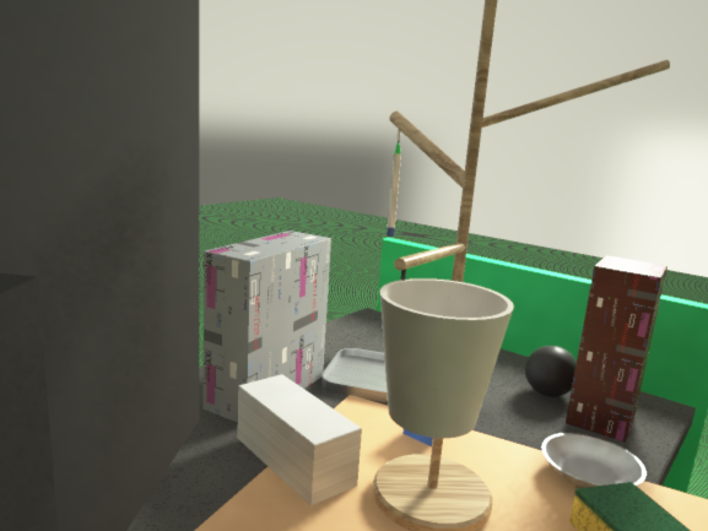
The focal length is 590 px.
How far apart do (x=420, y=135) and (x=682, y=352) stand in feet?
1.833

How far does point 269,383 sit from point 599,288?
381 mm

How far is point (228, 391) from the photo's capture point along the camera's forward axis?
2.148 feet

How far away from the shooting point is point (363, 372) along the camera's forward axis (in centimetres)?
80.9

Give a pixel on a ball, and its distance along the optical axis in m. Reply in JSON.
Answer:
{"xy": [550, 370], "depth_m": 0.755}

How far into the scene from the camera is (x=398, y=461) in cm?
58.2

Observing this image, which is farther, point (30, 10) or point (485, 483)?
point (485, 483)

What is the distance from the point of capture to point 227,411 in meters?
0.662

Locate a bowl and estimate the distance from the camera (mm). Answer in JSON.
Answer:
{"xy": [592, 460], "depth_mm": 632}

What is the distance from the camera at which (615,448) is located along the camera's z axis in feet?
2.076

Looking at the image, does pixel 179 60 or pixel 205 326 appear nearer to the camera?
pixel 179 60

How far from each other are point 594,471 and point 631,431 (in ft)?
0.433

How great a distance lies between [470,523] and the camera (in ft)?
1.654

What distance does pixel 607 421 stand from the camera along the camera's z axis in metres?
0.691

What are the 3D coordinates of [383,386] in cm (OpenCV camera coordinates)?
(3.8, 15.9, 77.0)

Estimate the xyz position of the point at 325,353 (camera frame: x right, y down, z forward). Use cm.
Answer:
(-4.3, 13.1, 86.9)

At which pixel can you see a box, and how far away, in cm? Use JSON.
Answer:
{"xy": [263, 314], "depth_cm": 64.2}

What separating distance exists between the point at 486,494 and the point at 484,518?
1.21 inches

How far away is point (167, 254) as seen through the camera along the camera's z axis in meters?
0.410

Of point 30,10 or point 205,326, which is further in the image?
point 205,326

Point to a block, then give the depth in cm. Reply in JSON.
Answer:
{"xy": [300, 438], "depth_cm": 52.7}
